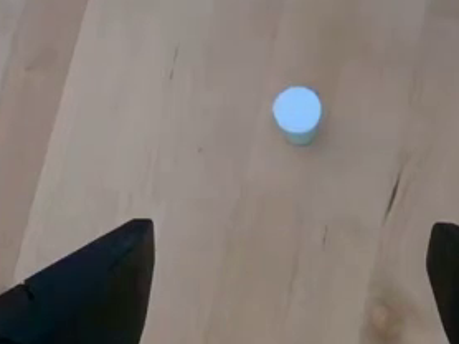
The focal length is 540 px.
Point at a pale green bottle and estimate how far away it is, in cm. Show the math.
Position in the image: (298, 114)
Opposite edges: (273, 115), (321, 115)
Apparent size = 321 - 273 = 48 px
Physical size ≈ 2.7 cm
Depth = focal length * physical size / apparent size = 540 * 2.7 / 48 = 30.4 cm
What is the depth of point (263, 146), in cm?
36.1
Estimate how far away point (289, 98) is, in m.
0.301
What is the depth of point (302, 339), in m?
0.343
